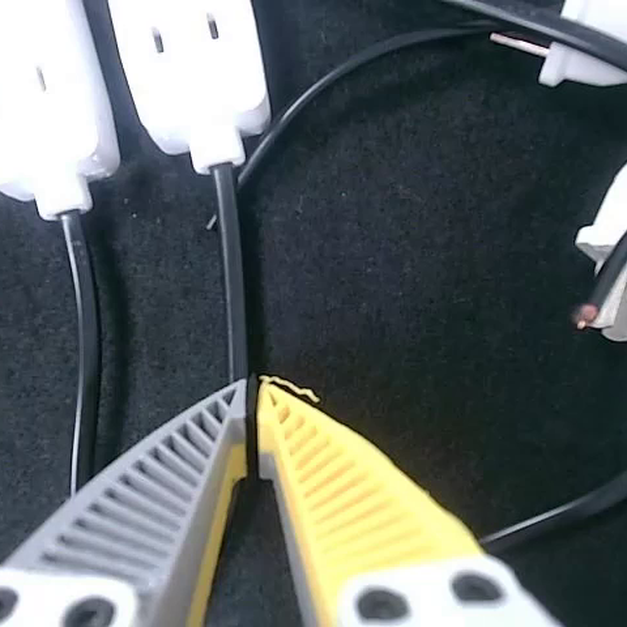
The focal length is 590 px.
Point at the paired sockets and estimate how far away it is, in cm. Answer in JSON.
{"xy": [197, 65], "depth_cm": 12.4}
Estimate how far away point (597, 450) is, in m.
0.131
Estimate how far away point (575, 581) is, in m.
0.129
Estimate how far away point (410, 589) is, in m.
0.072
